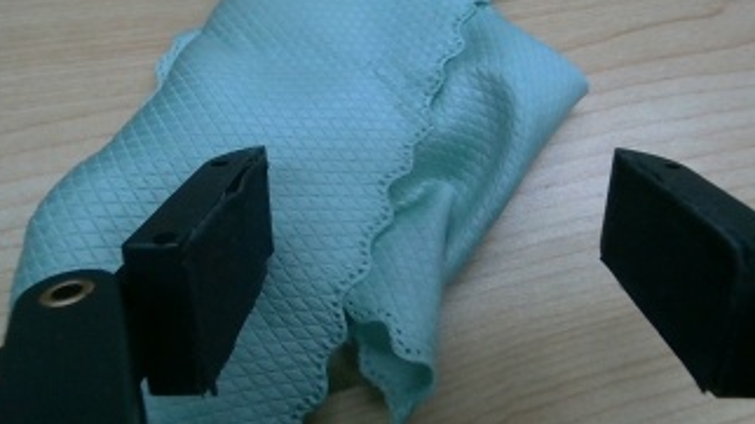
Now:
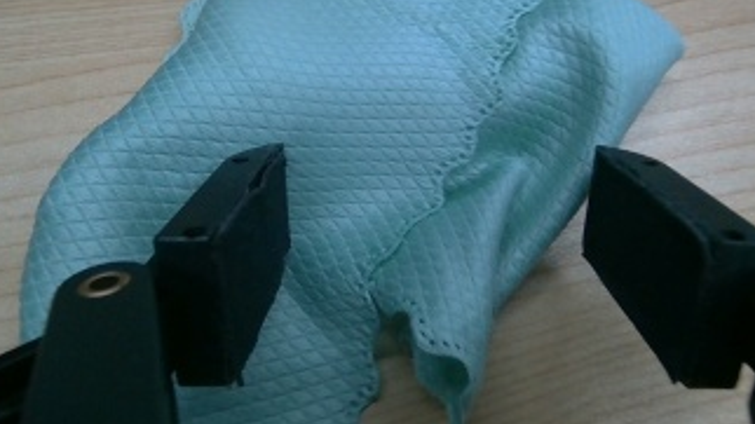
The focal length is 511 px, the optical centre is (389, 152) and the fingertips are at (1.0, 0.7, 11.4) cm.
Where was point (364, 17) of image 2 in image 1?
[313, 64]
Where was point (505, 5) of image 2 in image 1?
[434, 52]
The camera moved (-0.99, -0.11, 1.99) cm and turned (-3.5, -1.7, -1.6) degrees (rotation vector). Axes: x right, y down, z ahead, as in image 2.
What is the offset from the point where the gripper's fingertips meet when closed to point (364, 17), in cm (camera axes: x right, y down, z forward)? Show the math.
Same point in image 1: (313, 64)
Lens distortion: small
Corrected for the turn = (313, 64) rotated by (3.5, 1.7, 1.6) degrees = (331, 30)
Shift in x = 331 - 364 = -33 px
Pixels from centre = 331 - 389 = -58 px
Depth = (focal length * move right - pixels from centre * move ahead) / shift = (511 * (-0.99) - (-58) * 1.99) / (-33) = (-505.89 - (-115.42)) / (-33) = -390.47 / (-33) = 11.8 cm
Right of the camera = (x - centre x) * depth / focal length = (364 - 389) * 11.8 / 511 = -0.6 cm
Down from the camera = (y - centre y) * depth / focal length = (17 - 152) * 11.8 / 511 = -3.1 cm
Offset = (right, down, depth) - fingertips = (-0.6, -3.1, 11.8) - (1.0, 0.7, 11.4) = (-1.6, -3.8, 0.4) cm
Between the fingers? no
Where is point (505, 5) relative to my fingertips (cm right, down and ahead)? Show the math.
Same point in image 1: (434, 52)
Lens distortion: small
Corrected for the turn = (434, 52) rotated by (3.5, 1.7, 1.6) degrees = (453, 20)
Shift in x = 453 - 505 = -52 px
Pixels from centre = 453 - 389 = 64 px
Depth = (focal length * move right - pixels from centre * move ahead) / shift = (511 * (-0.99) - 64 * 1.99) / (-52) = (-505.89 - 127.36) / (-52) = -633.25 / (-52) = 12.2 cm
Right of the camera = (x - centre x) * depth / focal length = (505 - 389) * 12.2 / 511 = 2.8 cm
Down from the camera = (y - centre y) * depth / focal length = (5 - 152) * 12.2 / 511 = -3.5 cm
Offset = (right, down, depth) - fingertips = (2.8, -3.5, 12.2) - (1.0, 0.7, 11.4) = (1.8, -4.2, 0.8) cm
Between the fingers? no
